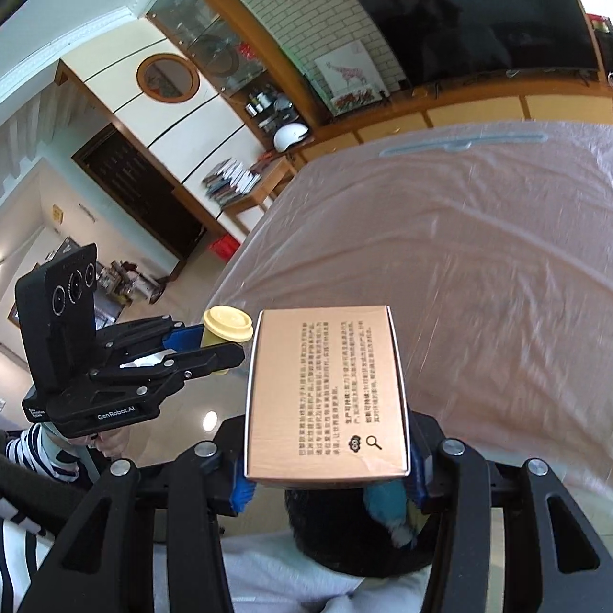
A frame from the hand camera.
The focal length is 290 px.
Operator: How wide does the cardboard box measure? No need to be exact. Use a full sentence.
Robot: The width across the cardboard box works out to 4 centimeters.
